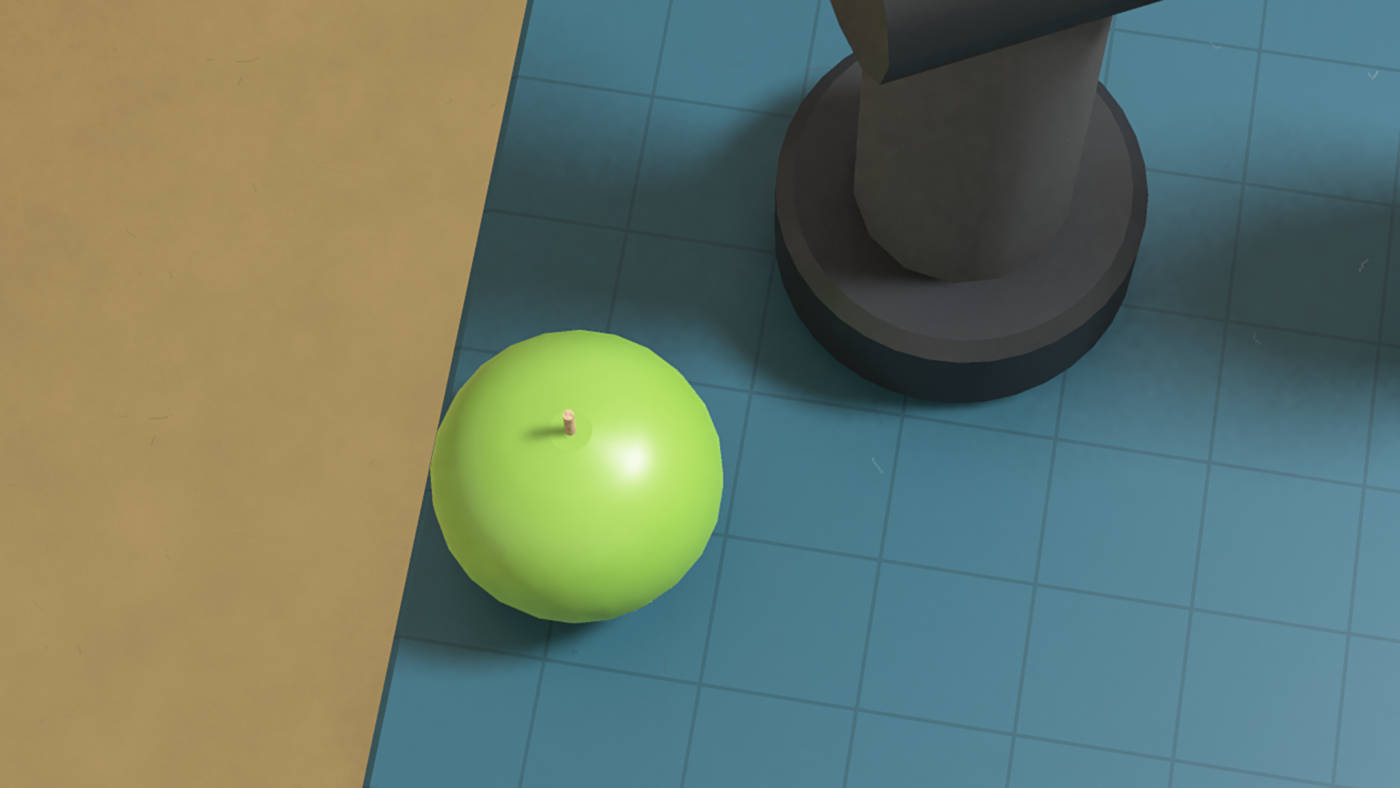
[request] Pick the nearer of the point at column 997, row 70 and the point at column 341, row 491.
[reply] The point at column 997, row 70.
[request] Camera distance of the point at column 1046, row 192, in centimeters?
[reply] 74.7 centimeters.
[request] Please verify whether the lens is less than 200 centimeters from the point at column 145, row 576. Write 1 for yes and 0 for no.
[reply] 1
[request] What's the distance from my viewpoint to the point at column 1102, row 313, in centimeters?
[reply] 78.8 centimeters.
